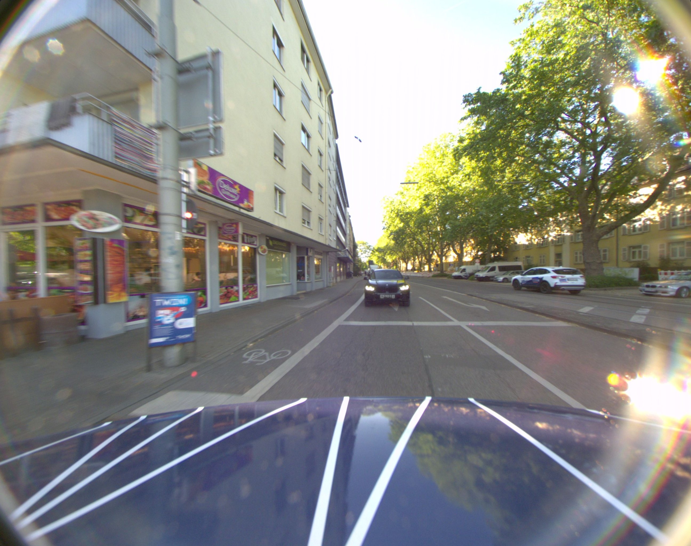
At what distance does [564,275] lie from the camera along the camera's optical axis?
44.3ft

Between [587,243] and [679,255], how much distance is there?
13.0m

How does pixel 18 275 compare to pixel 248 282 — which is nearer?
pixel 18 275

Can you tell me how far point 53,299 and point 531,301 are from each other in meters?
18.2

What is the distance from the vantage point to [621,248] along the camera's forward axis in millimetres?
28018

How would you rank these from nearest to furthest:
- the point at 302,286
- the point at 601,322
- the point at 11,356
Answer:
the point at 11,356 → the point at 601,322 → the point at 302,286

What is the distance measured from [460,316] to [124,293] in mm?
10280

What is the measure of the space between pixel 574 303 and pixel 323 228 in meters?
16.6

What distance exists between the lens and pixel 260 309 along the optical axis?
1010 cm

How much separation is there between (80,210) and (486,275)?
36.4 meters

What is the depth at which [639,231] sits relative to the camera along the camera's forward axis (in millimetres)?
26741

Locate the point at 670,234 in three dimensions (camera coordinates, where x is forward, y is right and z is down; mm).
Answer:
(23502, 31335, -4004)

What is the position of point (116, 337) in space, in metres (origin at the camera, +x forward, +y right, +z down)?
(5.45, -5.17, 1.38)

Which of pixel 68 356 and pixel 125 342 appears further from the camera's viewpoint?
pixel 125 342

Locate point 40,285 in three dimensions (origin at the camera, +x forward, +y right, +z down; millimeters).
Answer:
(5603, -7076, 218)

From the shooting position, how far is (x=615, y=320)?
7.90m

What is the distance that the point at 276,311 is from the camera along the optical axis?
9.60 m

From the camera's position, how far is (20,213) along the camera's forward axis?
18.7 ft

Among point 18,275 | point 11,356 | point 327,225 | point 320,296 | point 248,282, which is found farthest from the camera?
point 327,225

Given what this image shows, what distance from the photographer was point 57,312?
5.18 metres

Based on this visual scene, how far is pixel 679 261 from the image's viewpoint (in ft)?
75.0

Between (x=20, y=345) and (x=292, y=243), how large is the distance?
10258 millimetres

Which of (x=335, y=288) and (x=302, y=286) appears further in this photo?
(x=335, y=288)
